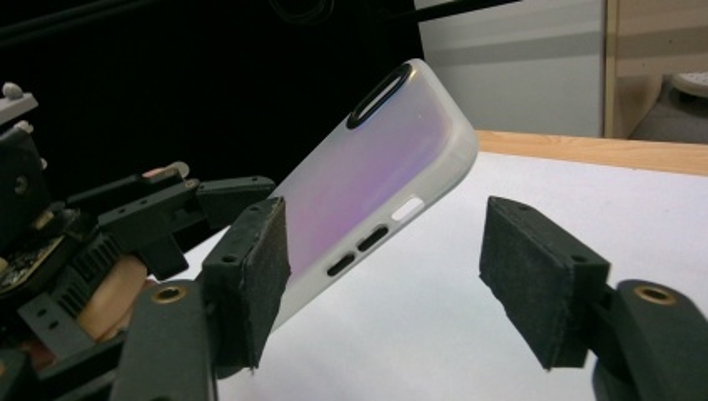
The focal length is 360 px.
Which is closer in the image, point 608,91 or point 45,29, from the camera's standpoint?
point 45,29

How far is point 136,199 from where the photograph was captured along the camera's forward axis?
0.189 meters

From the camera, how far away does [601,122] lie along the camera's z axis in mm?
1308

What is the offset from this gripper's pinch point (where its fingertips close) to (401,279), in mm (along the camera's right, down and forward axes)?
(35, 66, 216)

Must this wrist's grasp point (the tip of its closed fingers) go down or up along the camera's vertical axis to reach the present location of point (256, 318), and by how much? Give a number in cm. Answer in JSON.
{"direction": "down", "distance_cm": 1.8}

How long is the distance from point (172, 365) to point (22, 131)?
154 mm

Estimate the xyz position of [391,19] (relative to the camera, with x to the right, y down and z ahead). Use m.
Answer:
(0.144, -0.681, 1.362)

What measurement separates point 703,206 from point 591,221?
3.06 inches

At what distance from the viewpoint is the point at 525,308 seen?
0.082m

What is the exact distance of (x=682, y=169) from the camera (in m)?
0.358

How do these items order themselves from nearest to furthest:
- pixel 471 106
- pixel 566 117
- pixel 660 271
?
pixel 660 271
pixel 566 117
pixel 471 106

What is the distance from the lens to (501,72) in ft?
4.791

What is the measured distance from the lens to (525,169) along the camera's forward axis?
0.410m

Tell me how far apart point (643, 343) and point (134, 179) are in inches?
8.28

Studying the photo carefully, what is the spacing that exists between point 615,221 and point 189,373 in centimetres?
35.2

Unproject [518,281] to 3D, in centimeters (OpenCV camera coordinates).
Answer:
(3.8, 1.9, 8.4)

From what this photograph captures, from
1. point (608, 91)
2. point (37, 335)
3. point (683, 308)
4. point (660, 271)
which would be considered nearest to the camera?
point (683, 308)

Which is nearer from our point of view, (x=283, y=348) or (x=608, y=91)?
(x=283, y=348)

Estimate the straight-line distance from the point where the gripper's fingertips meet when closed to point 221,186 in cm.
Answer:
10.3

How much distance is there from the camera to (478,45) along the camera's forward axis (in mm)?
1475

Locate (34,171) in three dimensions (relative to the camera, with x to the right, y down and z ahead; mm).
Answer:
(-129, -12, 145)

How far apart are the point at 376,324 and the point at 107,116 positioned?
1.084 metres

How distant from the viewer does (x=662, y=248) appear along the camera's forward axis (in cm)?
26.8

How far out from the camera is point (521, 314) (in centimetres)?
8.3

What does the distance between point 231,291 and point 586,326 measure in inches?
2.71

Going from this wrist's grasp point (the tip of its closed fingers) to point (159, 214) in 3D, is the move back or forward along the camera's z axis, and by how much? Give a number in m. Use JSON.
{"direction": "forward", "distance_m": 0.067}

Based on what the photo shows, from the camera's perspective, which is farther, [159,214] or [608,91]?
[608,91]
